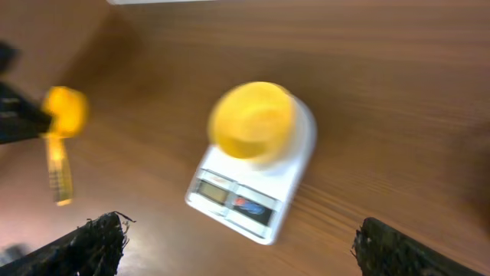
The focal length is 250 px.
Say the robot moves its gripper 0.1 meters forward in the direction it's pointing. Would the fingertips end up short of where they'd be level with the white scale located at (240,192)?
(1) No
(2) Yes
2
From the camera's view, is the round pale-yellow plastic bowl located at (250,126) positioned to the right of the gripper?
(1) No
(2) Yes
2
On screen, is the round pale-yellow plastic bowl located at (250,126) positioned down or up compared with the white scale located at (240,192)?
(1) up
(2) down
1
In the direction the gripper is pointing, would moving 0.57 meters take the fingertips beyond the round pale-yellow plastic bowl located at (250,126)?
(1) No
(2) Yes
2
